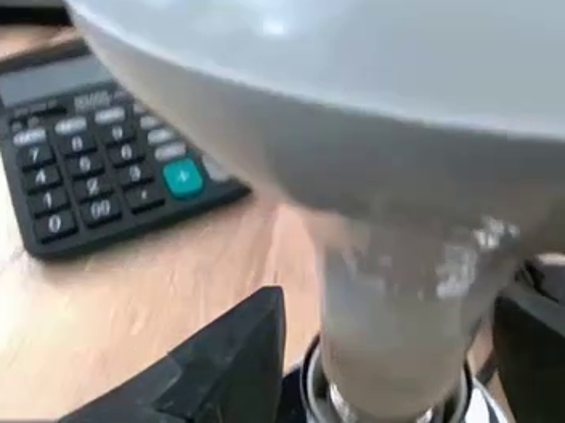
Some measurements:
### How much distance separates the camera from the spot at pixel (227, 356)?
Roughly 7.4 cm

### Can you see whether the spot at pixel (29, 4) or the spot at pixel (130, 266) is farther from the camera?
The spot at pixel (29, 4)

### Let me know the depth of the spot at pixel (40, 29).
Roughly 46.8 cm

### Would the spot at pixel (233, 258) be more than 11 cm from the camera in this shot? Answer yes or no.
Yes

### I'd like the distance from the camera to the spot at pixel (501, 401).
Roughly 18.7 cm

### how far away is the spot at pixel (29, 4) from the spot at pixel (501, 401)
Roughly 47.4 cm

